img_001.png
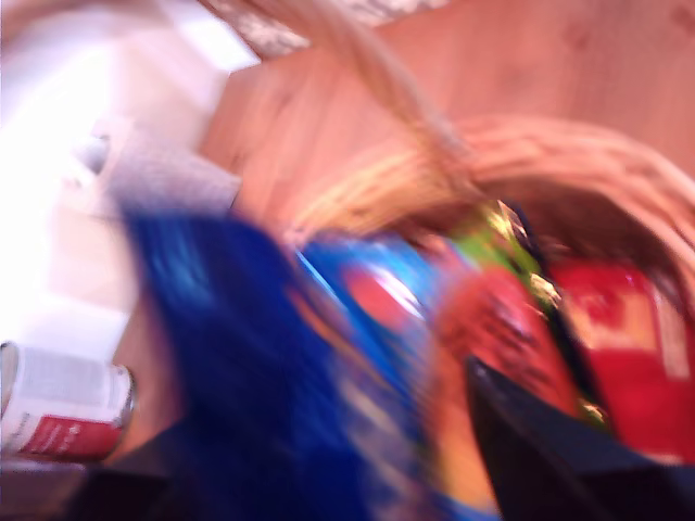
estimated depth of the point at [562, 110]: 30.6 cm
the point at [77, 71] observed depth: 51.9 cm
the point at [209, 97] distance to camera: 63.2 cm
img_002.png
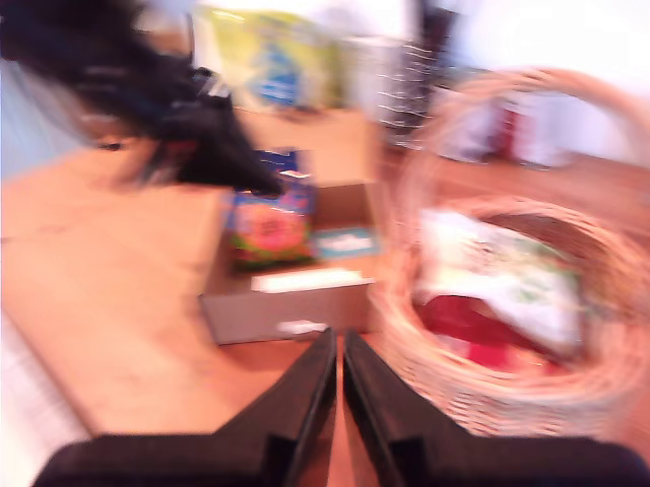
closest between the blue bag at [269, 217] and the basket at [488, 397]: the basket
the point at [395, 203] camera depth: 65.1 cm
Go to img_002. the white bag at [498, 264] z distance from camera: 34.2 cm
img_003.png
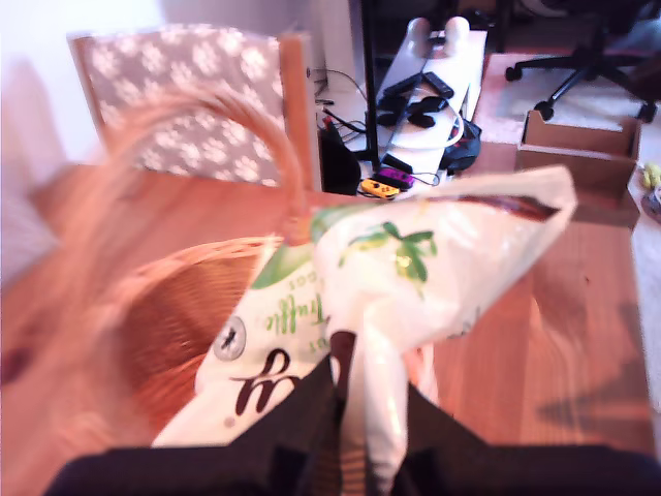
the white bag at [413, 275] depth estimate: 11.0 cm
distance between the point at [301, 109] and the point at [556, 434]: 38.3 cm
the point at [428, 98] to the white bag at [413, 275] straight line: 112.0 cm
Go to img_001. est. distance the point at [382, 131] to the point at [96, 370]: 37.4 cm
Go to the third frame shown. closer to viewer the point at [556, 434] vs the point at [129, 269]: the point at [556, 434]
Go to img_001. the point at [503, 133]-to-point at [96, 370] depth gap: 32.5 cm
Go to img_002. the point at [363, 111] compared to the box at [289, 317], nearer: the box at [289, 317]
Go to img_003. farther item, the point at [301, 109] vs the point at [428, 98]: the point at [428, 98]
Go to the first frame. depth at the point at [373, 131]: 41.6 cm
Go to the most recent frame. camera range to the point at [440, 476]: 5.6 cm
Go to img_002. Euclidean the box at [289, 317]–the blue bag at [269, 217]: 15.9 cm
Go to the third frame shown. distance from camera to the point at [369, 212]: 12.6 cm
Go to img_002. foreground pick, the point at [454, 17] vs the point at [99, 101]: the point at [99, 101]
